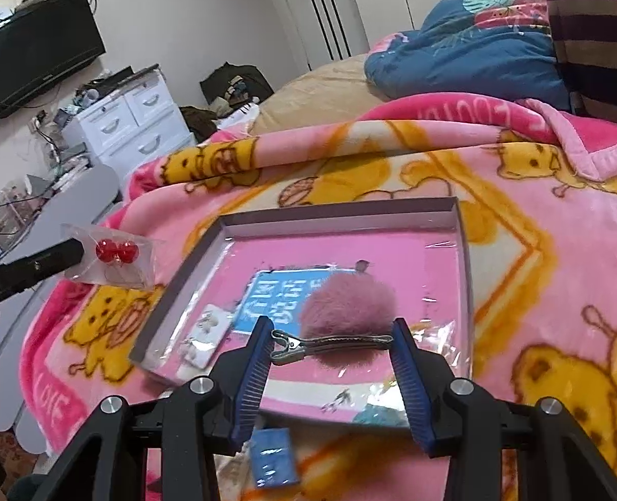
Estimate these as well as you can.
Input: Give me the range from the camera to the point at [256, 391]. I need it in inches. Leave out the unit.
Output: 3.5
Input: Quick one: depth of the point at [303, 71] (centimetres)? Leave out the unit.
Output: 308.1
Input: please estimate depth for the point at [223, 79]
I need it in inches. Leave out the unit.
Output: 77.1
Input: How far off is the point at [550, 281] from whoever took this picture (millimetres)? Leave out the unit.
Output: 219
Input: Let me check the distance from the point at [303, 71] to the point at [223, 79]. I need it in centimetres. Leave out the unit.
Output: 145.8
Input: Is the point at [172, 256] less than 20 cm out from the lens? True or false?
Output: false
